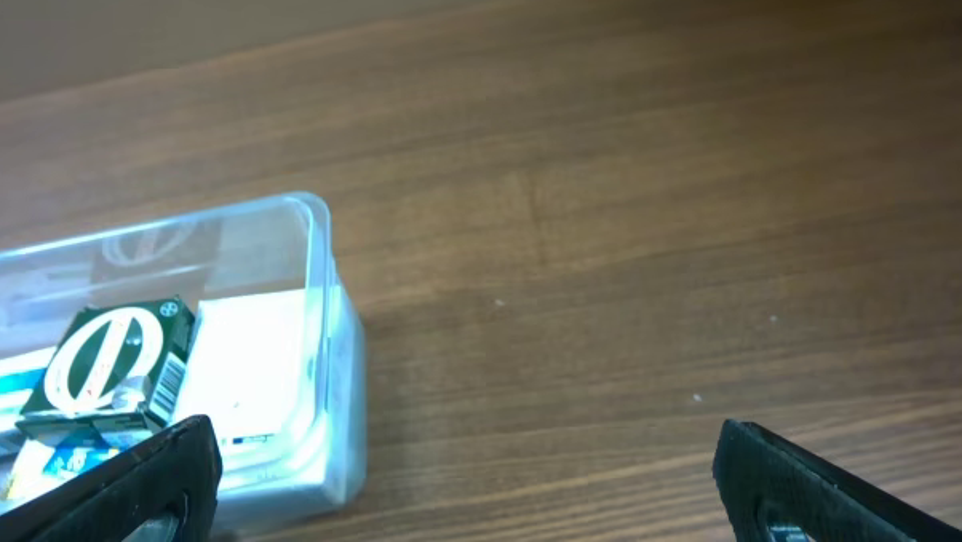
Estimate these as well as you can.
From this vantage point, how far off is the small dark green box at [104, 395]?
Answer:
239 mm.
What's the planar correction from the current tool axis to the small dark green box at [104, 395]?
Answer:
176 mm left and 89 mm down.
